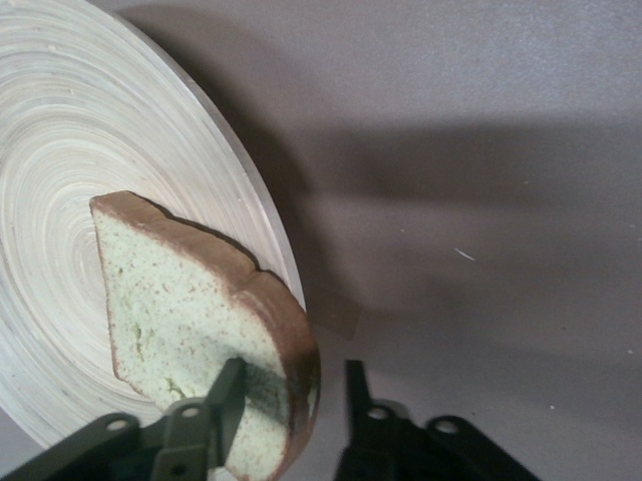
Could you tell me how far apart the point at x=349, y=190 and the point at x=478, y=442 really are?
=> 4.3 in or so.
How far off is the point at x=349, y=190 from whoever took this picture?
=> Around 6.9 in.
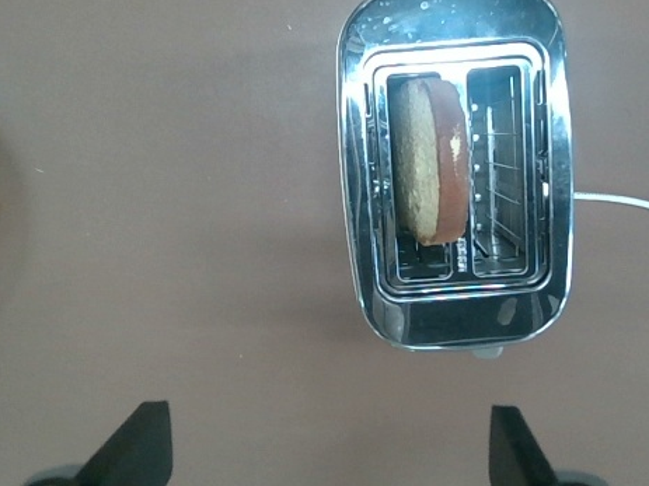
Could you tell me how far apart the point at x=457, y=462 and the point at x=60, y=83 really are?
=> 22.5 in or so.
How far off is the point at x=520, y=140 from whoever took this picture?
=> Around 13.9 in.
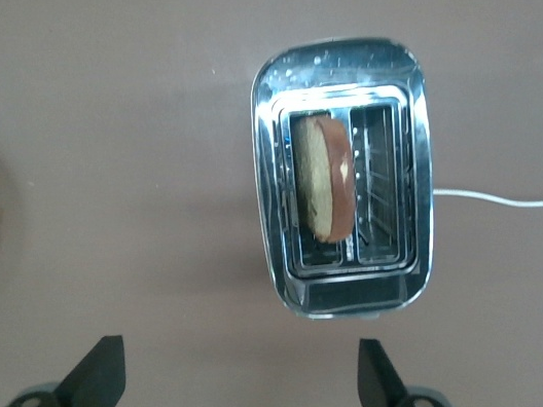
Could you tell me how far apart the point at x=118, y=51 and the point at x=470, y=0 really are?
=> 17.6 in or so.
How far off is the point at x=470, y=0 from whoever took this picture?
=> Around 19.3 in.
